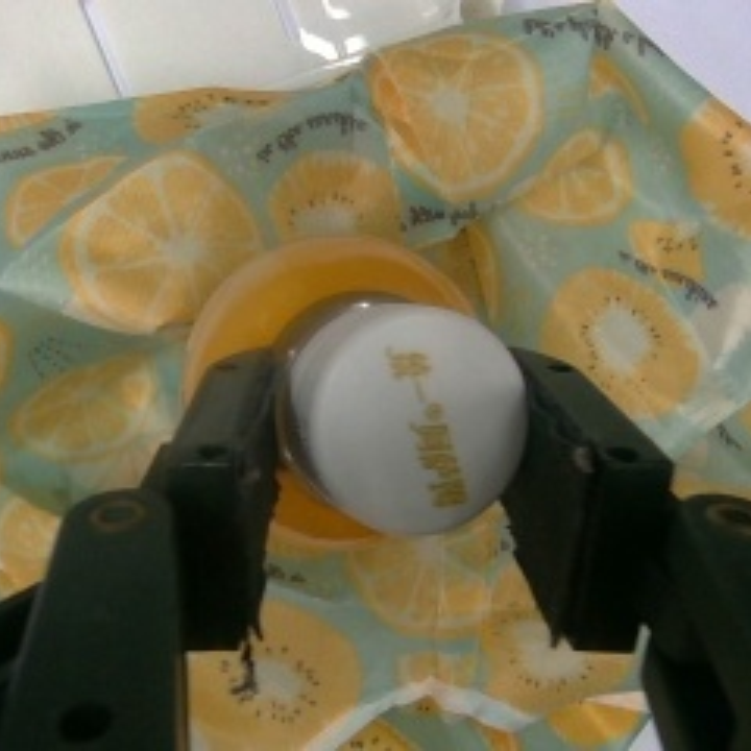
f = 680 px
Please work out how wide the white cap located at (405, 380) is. Maybe 3 cm.
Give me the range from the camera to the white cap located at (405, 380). The white cap located at (405, 380) sits about 9 cm away.
